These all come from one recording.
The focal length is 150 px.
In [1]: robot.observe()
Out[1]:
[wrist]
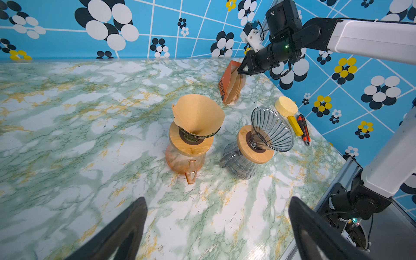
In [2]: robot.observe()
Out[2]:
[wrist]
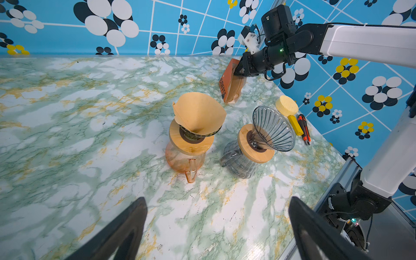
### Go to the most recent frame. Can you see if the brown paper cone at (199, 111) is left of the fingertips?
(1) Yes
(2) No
1

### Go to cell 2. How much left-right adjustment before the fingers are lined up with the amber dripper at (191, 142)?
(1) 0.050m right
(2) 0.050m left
2

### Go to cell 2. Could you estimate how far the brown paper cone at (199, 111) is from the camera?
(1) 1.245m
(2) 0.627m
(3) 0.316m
3

